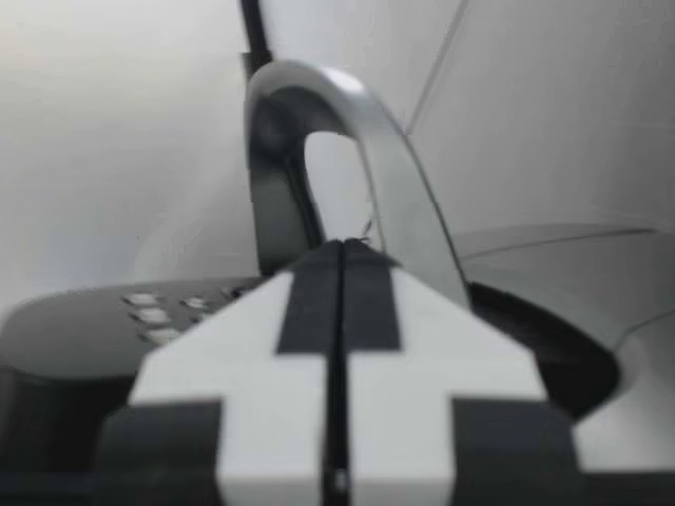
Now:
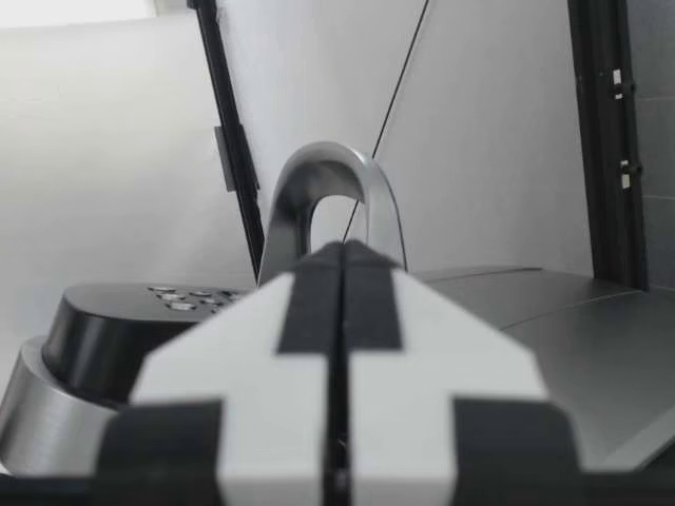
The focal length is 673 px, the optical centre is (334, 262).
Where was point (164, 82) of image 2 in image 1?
[183, 2]
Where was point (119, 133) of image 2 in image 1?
[134, 60]
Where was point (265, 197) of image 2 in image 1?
hidden
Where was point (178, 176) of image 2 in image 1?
[200, 109]
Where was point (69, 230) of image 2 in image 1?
[82, 169]
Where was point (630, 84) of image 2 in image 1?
out of view
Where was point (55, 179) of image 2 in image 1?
[65, 113]
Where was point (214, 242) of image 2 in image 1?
[240, 184]
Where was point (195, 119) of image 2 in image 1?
[218, 45]
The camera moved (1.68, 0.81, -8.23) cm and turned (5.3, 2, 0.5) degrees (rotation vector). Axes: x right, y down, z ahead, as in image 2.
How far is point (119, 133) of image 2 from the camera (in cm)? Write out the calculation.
In image 1: (134, 60)
Lens distortion: small
Without the rotation = (134, 60) rotated by (-5.3, -2, -0.5) degrees = (112, 126)
Disparity in x = 112 - 119 = -7 px, too small to triangulate
Estimated depth ≈ 88.8 cm
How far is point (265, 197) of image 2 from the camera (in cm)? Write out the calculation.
In image 1: hidden, so can't triangulate
Estimated depth ≈ 87.0 cm
